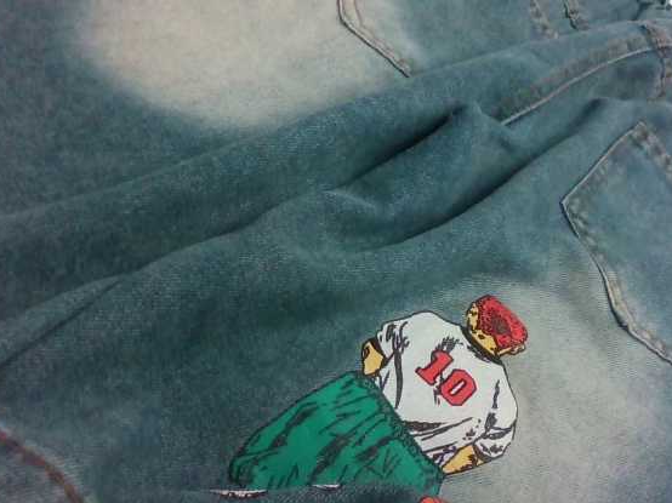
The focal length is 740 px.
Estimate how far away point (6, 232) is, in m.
0.207
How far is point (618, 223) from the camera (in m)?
0.345
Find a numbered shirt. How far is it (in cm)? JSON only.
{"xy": [450, 394], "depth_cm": 25.6}
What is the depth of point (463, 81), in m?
0.310
